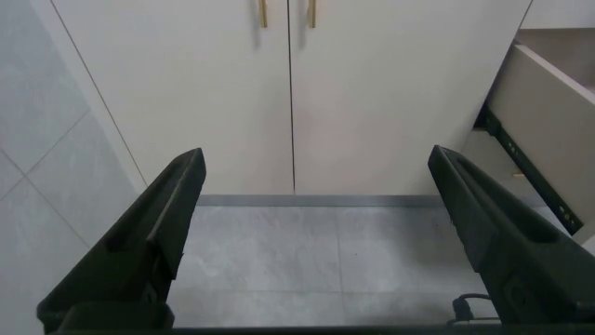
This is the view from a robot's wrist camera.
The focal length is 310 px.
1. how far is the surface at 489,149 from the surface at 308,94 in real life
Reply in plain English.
About 46.3 cm, straight-line.
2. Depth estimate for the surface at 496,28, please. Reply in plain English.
About 54.5 cm.
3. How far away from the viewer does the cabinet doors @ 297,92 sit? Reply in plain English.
Depth: 63.4 cm.
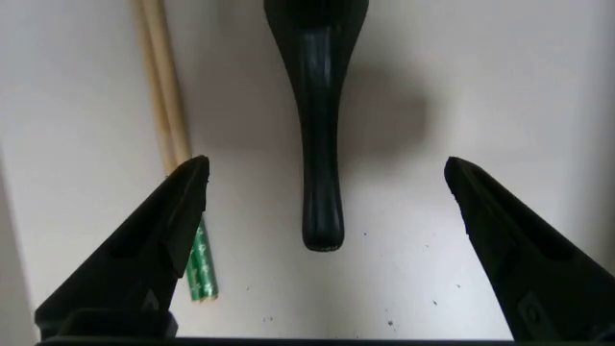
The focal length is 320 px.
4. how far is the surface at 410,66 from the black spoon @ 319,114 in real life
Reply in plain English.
About 6.3 cm, straight-line.
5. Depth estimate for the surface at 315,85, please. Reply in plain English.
About 12.0 cm.
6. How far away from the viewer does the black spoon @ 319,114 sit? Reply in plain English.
Depth: 12.3 cm.
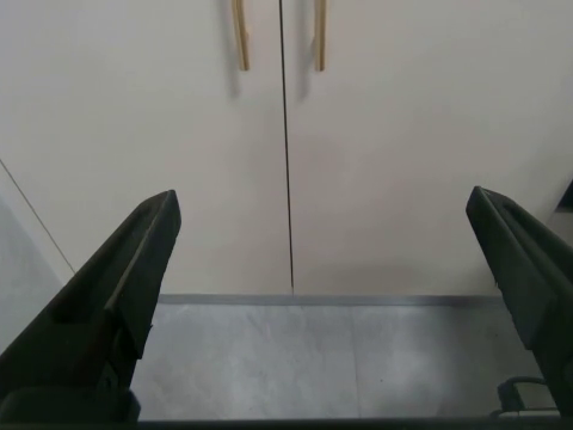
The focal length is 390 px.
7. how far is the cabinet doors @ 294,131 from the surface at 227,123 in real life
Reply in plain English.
About 8.6 cm, straight-line.
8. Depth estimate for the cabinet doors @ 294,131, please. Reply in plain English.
About 51.0 cm.
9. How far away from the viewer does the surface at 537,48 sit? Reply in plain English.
Depth: 42.8 cm.
